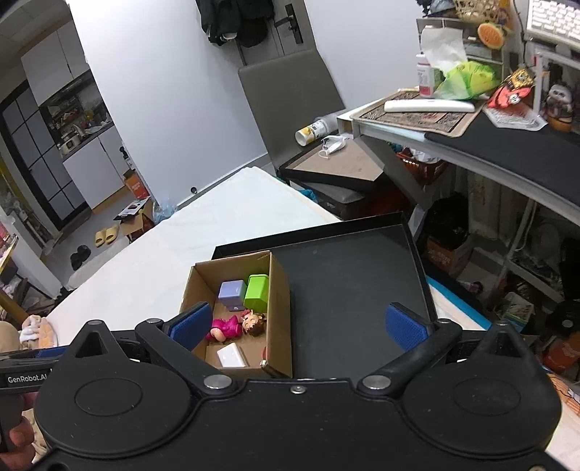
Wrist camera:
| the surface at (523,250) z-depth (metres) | 0.543 |
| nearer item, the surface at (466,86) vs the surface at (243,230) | surface at (466,86) |
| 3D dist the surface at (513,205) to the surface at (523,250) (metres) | 0.135 |
